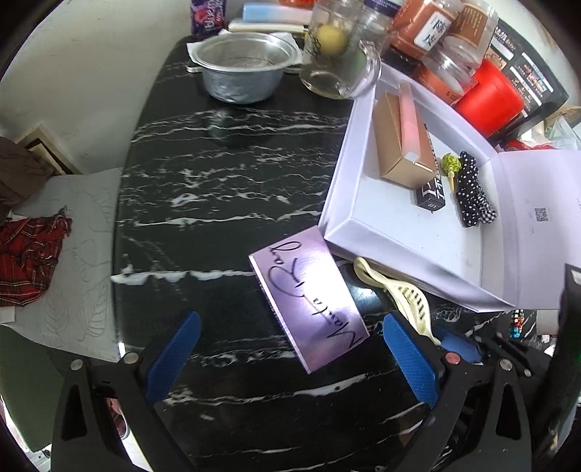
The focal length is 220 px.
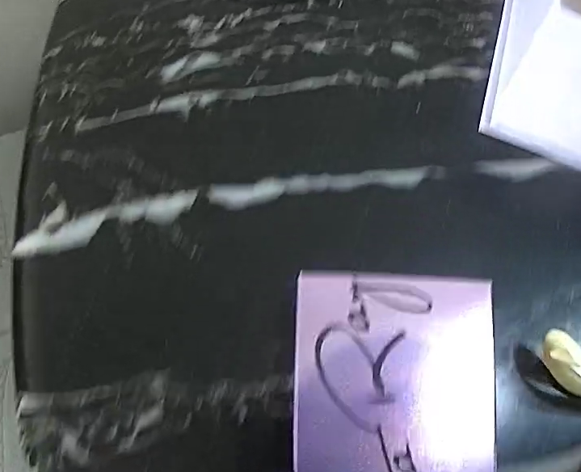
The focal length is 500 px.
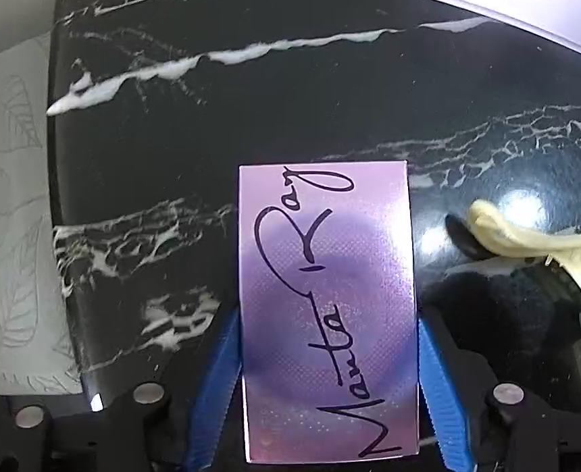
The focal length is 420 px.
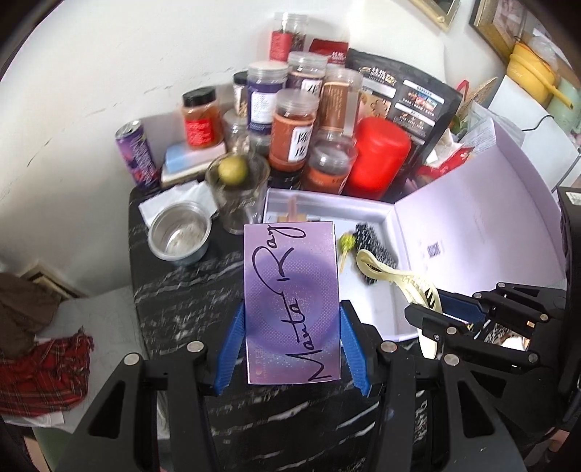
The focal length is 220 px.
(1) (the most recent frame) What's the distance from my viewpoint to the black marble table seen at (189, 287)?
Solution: about 30.9 cm
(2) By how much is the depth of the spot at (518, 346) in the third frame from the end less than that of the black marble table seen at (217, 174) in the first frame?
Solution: 3.7 cm
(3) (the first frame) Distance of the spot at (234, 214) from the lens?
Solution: about 16.1 cm
